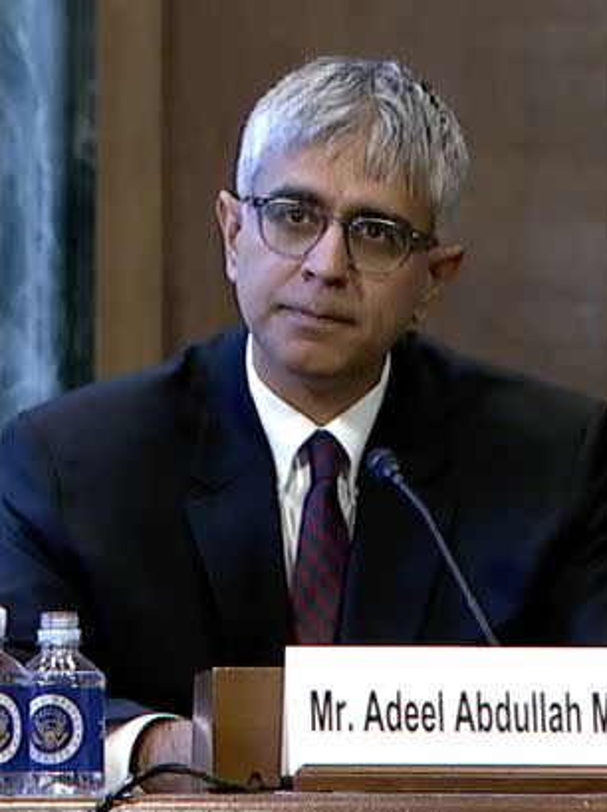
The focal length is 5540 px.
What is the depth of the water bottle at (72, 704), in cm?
487.4
